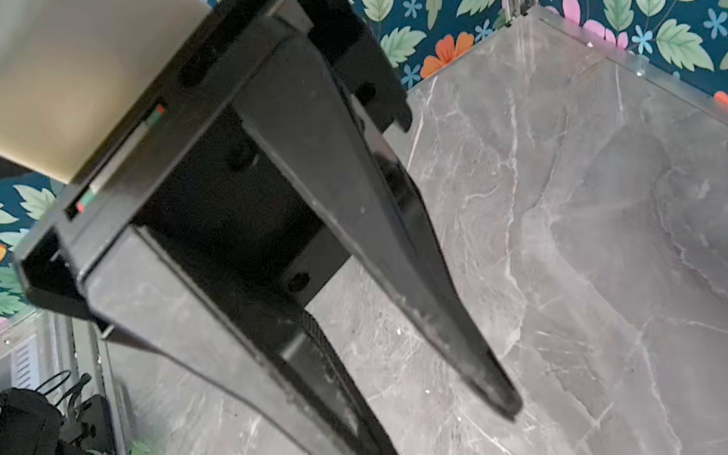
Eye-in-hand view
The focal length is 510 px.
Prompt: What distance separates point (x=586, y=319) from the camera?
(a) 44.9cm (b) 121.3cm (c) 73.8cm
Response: a

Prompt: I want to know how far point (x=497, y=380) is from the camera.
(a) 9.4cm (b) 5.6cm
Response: a

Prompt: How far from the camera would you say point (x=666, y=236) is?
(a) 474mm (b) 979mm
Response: a

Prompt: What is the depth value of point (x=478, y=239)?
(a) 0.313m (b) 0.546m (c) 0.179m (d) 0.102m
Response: b

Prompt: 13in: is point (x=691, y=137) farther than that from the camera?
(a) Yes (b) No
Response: a

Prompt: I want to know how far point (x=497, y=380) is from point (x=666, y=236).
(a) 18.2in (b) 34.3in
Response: a

